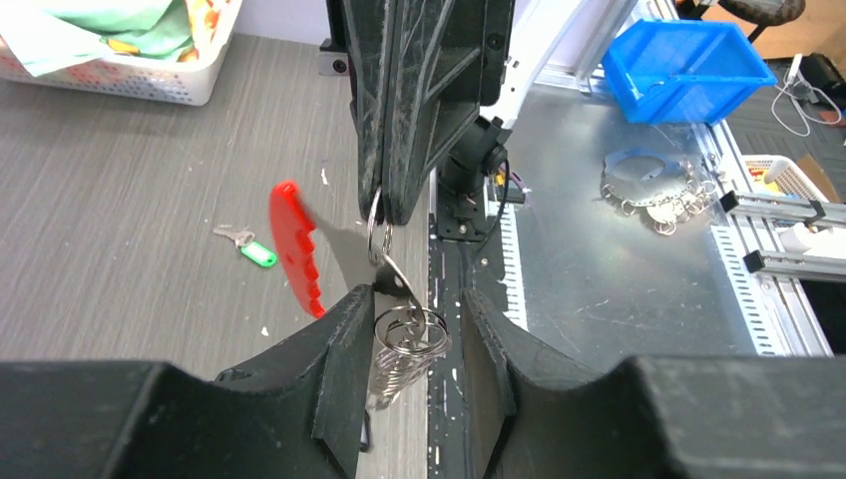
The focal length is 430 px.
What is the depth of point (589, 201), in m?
0.676
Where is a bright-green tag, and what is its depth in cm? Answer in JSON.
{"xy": [262, 256], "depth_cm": 53.3}
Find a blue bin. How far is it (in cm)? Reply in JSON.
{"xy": [694, 60], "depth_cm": 84.0}
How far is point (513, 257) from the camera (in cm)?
60.0
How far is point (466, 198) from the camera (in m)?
0.625
